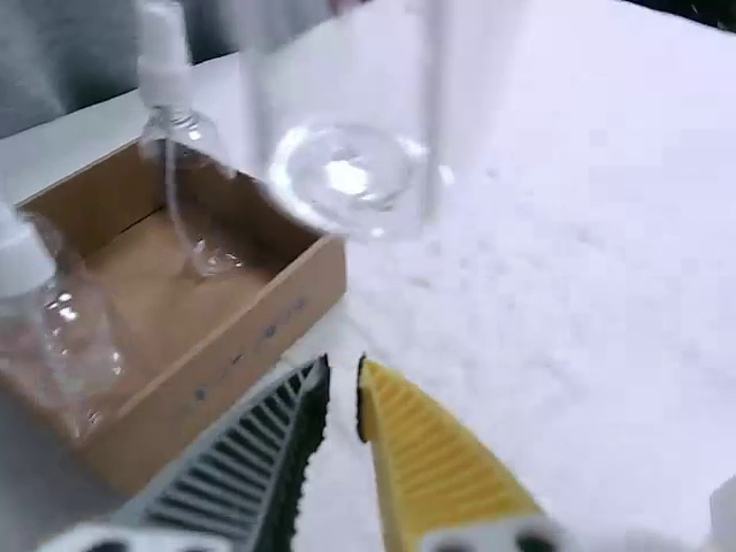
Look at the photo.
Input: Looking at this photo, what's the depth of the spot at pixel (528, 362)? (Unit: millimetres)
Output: 269 millimeters.
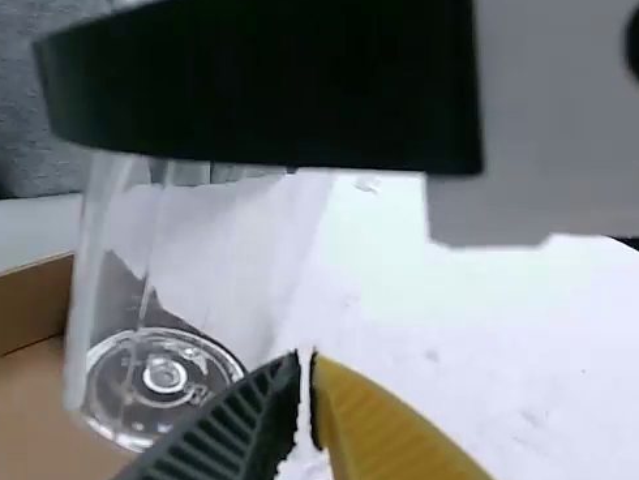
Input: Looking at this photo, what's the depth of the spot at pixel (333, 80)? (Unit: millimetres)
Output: 57 millimeters.
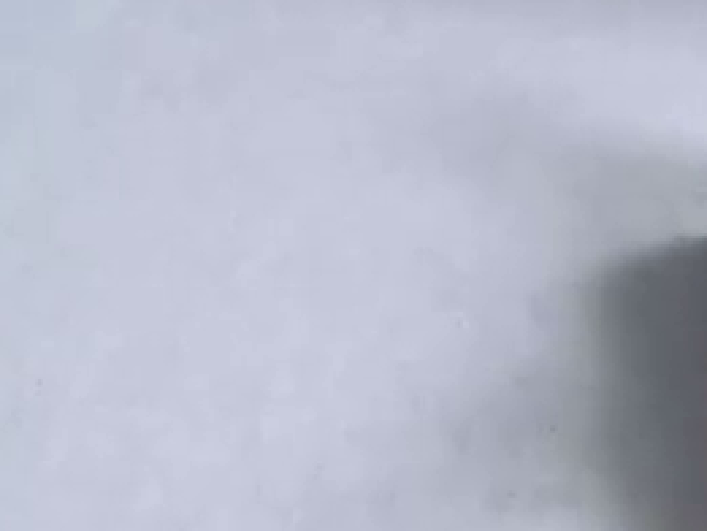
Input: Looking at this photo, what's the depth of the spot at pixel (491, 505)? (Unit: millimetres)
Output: 249 millimeters.
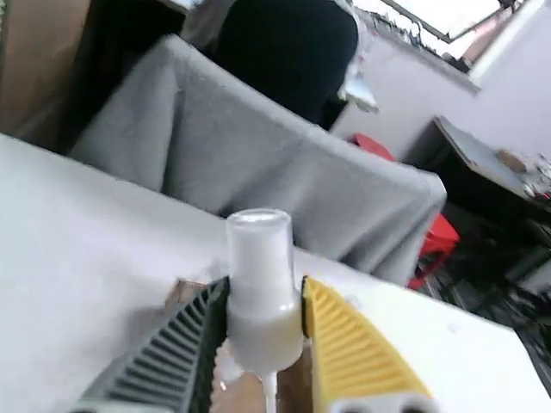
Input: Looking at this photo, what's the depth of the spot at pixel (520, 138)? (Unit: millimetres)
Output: 2346 millimeters.
